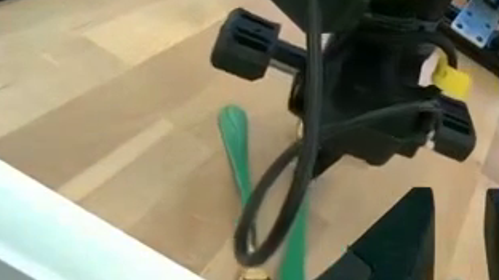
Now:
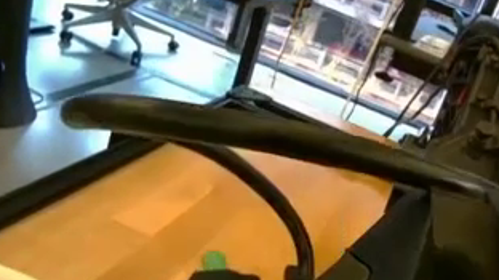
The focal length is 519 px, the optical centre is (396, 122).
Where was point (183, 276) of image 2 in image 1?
[165, 125]
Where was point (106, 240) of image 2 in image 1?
[68, 62]
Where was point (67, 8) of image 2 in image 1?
out of view
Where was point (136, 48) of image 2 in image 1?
out of view
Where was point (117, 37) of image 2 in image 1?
out of view
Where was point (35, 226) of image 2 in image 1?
out of view
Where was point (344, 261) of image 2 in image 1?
on the gripper
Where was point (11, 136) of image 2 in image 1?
out of view
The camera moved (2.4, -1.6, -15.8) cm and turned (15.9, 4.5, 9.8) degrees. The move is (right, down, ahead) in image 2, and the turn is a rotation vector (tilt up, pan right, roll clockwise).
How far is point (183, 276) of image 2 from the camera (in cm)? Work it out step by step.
In image 1: (165, 125)
Lens distortion: small
With the camera's turn undone = (165, 125) rotated by (-15.9, -4.5, -9.8) degrees = (117, 324)
Shift in x = 117 - 183 = -66 px
Pixels from centre = 117 - 396 = -279 px
Depth = (focal length × move right - pixels from centre × move ahead) / shift = (519 × 2.4 - (-279) × (-15.8)) / (-66) = (1245.6 - 4408.2) / (-66) = -3162.6 / (-66) = 47.9 cm
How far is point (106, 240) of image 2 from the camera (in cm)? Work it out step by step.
In image 1: (68, 62)
Lens distortion: small
With the camera's turn undone = (68, 62) rotated by (-15.9, -4.5, -9.8) degrees = (6, 273)
Shift in x = 6 - 106 = -100 px
Pixels from centre = 6 - 396 = -390 px
Depth = (focal length × move right - pixels from centre × move ahead) / shift = (519 × 2.4 - (-390) × (-15.8)) / (-100) = (1245.6 - 6162) / (-100) = -4916.4 / (-100) = 49.2 cm
